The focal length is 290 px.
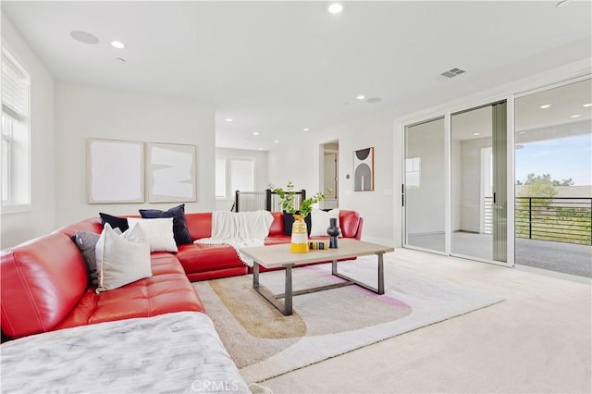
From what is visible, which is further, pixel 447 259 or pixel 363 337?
pixel 447 259

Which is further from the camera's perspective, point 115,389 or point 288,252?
point 288,252

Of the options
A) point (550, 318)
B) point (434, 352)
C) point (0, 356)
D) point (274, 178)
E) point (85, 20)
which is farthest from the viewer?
point (274, 178)

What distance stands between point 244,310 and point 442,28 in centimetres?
329

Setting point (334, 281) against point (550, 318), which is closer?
point (550, 318)

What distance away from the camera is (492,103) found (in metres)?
4.02

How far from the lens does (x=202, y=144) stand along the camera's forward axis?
527 cm

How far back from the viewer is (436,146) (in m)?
4.84

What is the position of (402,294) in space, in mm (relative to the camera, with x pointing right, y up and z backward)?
(1025, -936, -2777)

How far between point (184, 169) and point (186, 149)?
36 cm

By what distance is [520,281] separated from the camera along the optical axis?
3199 mm

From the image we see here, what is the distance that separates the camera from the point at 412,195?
5.24 meters

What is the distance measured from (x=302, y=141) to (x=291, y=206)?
225 inches

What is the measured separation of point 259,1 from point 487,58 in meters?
2.88

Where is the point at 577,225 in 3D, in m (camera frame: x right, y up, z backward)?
(3.30, -0.33, -3.39)

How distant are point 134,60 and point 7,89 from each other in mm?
1286

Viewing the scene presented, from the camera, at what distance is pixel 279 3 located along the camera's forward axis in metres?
2.53

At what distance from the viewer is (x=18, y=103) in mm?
3127

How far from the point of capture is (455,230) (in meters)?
4.60

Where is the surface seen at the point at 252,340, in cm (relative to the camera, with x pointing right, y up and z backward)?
(-29, -95, -191)

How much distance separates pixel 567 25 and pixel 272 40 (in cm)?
298

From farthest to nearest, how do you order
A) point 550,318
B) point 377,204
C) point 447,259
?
point 377,204 > point 447,259 > point 550,318

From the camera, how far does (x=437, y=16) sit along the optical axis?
2719mm
